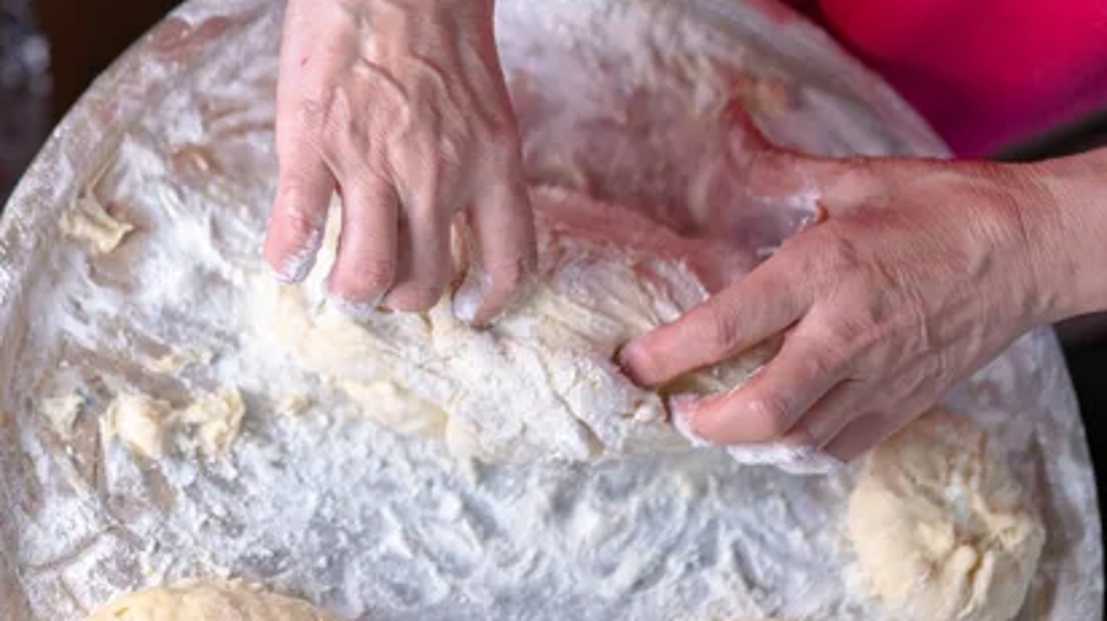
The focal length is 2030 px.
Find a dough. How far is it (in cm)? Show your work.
Position in the image: (530, 345)
Edge pixels: (310, 366), (750, 264)
Size in the image = √((750 − 310)² + (366 − 264)²) = 452 px
Real size ≈ 17.0 cm
Depth = focal length × real size ÷ size in the image = 2030 × 17.0 ÷ 452 = 76.3 cm
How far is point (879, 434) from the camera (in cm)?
78.8
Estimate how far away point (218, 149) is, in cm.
79.2
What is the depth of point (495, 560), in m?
0.784
